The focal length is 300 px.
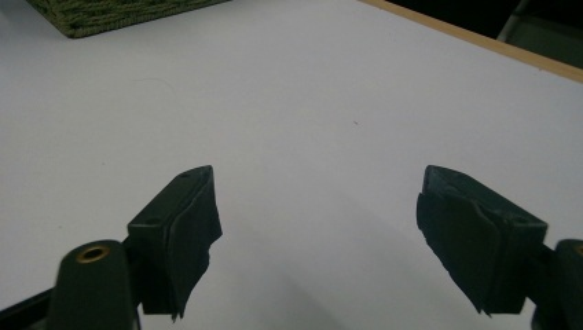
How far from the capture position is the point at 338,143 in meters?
0.211

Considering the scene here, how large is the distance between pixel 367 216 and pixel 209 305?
95 millimetres

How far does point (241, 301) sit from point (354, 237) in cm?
6.6

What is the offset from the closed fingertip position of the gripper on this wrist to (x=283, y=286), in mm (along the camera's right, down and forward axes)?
(-12, 51, 28)

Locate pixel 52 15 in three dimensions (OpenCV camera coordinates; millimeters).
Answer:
(-223, -140, 279)

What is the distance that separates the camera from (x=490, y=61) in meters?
0.320

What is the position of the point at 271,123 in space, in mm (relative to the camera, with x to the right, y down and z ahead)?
(-14, -31, 220)

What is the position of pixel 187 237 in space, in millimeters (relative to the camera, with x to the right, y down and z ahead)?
(-25, 18, 73)

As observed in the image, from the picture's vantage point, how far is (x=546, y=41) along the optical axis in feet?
4.198

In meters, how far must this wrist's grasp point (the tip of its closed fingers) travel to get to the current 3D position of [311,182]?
0.073

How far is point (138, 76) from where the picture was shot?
0.819 ft

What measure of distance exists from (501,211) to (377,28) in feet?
1.132

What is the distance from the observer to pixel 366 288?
142mm

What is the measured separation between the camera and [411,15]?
416 mm

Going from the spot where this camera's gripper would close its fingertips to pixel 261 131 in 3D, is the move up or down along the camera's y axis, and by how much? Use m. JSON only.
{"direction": "up", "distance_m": 0.030}

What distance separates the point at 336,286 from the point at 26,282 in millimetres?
139

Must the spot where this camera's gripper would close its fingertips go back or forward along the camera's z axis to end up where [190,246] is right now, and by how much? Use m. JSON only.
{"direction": "back", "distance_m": 0.038}

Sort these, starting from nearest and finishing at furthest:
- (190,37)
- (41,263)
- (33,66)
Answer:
(41,263), (33,66), (190,37)

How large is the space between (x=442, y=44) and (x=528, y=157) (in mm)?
181

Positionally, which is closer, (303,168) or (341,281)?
(341,281)

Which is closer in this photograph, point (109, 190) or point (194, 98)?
point (109, 190)

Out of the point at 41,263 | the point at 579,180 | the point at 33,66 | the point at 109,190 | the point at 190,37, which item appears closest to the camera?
the point at 41,263

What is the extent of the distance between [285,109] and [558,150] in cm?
20.9

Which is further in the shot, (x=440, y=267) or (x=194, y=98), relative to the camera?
(x=194, y=98)

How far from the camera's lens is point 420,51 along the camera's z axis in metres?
0.323

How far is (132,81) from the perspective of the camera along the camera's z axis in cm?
24.3

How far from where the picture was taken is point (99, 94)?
0.228m
